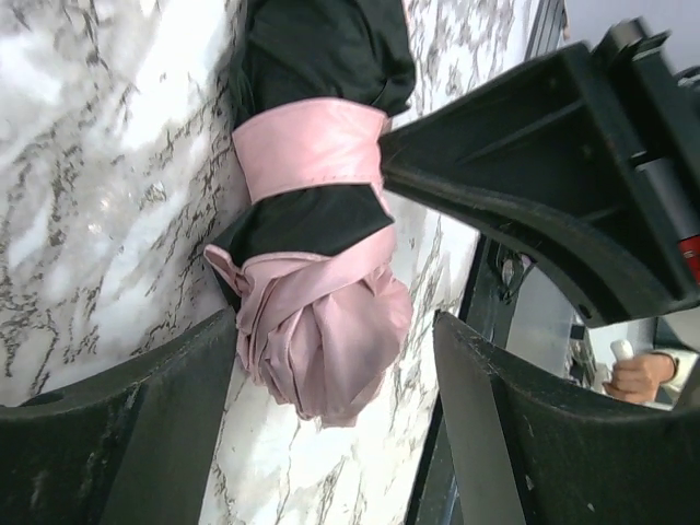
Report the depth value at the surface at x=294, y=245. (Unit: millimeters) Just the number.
136
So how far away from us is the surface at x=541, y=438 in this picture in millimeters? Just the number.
65
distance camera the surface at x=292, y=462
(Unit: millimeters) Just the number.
210
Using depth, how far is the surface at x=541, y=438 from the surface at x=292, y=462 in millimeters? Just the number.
171
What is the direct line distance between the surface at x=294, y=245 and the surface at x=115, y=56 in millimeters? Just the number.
80
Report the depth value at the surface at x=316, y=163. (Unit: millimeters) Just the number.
146
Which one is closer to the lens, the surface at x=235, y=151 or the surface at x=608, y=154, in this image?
surface at x=608, y=154
